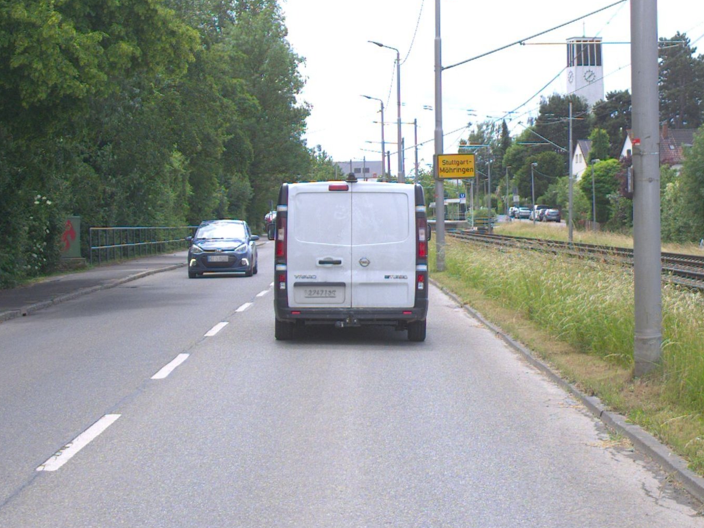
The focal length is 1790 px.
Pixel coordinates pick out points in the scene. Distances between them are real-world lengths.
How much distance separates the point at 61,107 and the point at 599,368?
19213 mm

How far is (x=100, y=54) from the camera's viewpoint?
3109 cm

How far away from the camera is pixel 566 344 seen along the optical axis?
20479 mm

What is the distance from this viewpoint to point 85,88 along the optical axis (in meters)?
30.5

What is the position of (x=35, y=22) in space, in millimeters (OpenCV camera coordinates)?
(-5347, -4064, 30358)

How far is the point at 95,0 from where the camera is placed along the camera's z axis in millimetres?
32392

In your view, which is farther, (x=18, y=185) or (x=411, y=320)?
(x=18, y=185)

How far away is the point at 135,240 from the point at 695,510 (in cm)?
5569

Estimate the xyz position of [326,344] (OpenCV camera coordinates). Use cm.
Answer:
(-30, 96, 2144)

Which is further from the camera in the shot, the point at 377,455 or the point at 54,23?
the point at 54,23

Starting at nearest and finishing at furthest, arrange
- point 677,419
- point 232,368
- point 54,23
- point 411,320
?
1. point 677,419
2. point 232,368
3. point 411,320
4. point 54,23

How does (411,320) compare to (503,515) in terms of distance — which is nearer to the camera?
(503,515)

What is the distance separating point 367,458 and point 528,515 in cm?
239

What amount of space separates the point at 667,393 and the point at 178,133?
49.0 meters

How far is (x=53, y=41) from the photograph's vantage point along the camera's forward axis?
3029cm

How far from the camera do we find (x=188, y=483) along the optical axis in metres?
10.4

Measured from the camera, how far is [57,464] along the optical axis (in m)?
11.2

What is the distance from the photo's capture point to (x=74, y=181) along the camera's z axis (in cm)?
5335

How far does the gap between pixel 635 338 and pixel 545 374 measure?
1759mm

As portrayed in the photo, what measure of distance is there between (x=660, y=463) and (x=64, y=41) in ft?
67.2

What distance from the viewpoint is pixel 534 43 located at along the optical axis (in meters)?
46.4

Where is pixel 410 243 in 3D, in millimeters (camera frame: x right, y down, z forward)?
(667, -237, 20520)

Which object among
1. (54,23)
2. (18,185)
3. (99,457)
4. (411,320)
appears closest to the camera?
(99,457)
